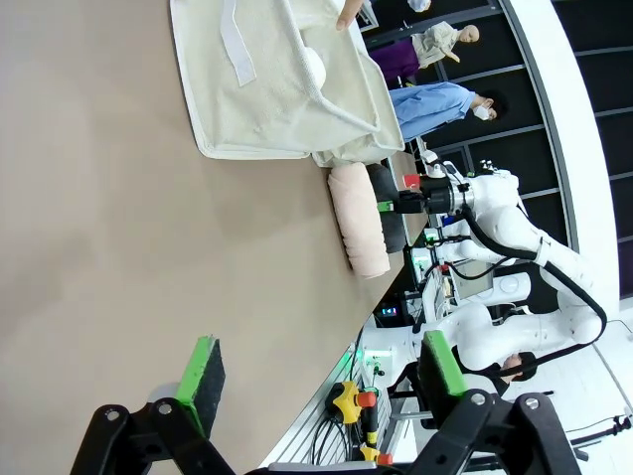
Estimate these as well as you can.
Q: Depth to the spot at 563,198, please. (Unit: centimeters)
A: approximately 347.2 centimeters
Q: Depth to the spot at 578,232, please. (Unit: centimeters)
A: approximately 328.1 centimeters
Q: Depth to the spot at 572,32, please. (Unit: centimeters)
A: approximately 300.0 centimeters
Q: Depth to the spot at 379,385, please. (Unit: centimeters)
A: approximately 101.1 centimeters
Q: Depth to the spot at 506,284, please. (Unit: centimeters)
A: approximately 398.7 centimeters
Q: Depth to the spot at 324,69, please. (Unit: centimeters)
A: approximately 54.1 centimeters
